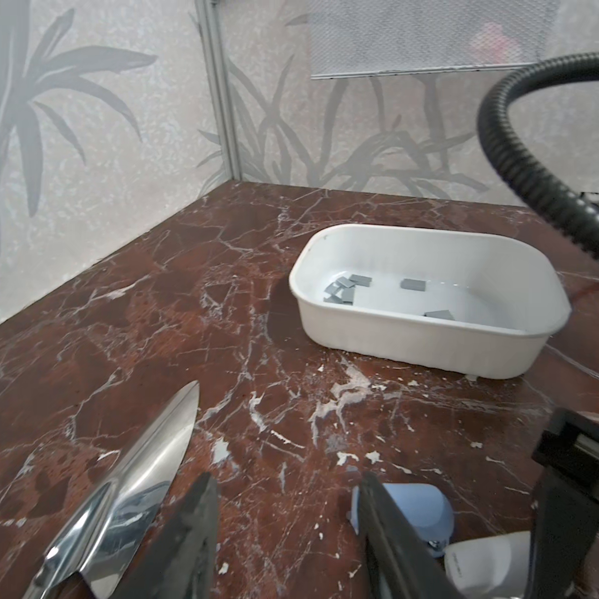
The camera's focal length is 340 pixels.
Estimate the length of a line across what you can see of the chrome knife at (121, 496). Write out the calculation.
Actual size ≈ 4.5 cm
Edge pixels: (98, 483), (154, 515)
Apparent size = sqrt((154 - 98)^2 + (515 - 483)^2) = 64 px
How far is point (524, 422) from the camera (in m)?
0.278
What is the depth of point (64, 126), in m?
0.511
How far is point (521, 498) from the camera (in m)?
0.234
